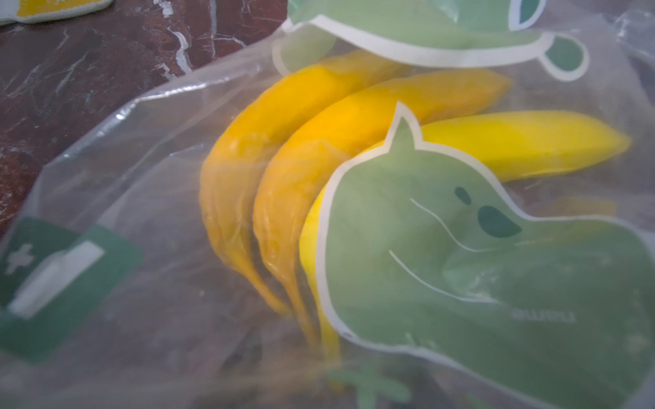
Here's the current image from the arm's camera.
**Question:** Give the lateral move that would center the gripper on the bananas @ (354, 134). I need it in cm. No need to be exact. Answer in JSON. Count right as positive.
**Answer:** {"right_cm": 2}

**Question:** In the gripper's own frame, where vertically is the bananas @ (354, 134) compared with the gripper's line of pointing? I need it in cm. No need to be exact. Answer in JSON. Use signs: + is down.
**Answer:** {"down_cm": -6}

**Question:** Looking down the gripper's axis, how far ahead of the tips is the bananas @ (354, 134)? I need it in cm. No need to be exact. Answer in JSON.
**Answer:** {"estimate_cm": 7}

